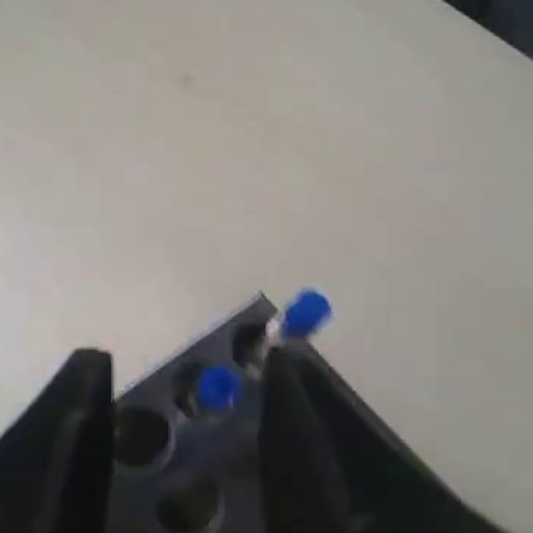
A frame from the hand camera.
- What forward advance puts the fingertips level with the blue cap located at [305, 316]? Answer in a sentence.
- Moving straight along its axis, the tool tip reaches the level of the blue cap located at [305, 316] after 0.11 m.
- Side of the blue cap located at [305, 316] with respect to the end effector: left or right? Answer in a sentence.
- The lateral correction needed for the blue cap located at [305, 316] is to the right.
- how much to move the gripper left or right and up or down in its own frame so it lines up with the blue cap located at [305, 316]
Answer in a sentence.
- To center the blue cap located at [305, 316] on the tool axis, the gripper moves 0.04 m right and 0.04 m down.
